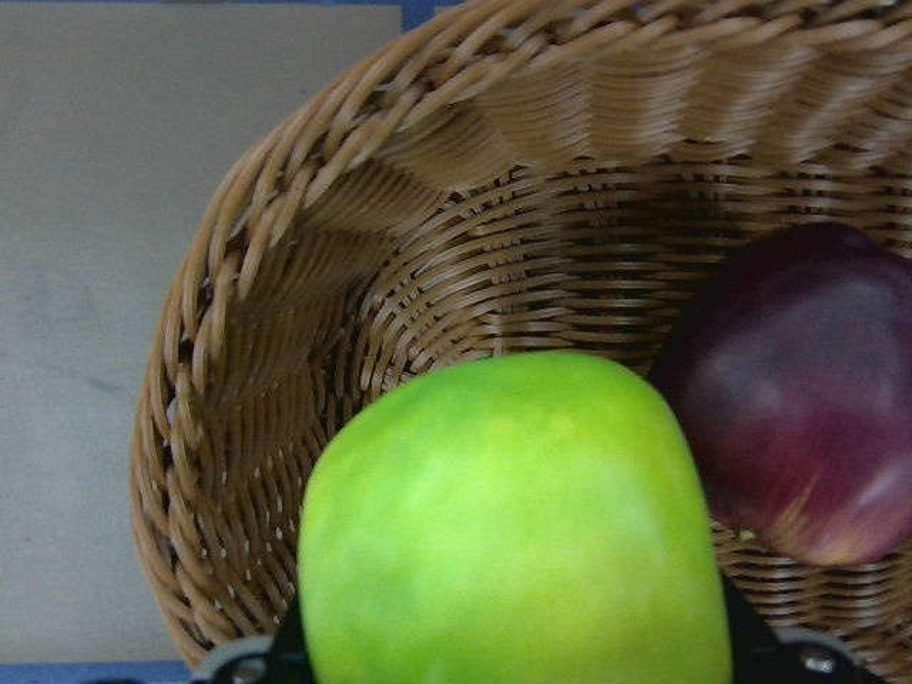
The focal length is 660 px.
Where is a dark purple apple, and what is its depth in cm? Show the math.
Location: (784, 366)
Edge pixels: (780, 232), (780, 552)
Size in the image = 552 − 232 = 320 px
Actual size ≈ 8.3 cm
Distance = focal length × actual size ÷ size in the image = 660 × 8.3 ÷ 320 = 17.1 cm
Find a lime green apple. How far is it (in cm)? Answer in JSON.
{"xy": [505, 520], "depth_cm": 11.6}
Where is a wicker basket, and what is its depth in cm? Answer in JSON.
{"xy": [527, 178], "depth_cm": 20.0}
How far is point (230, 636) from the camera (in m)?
0.170
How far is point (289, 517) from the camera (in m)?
0.198
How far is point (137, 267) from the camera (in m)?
0.213
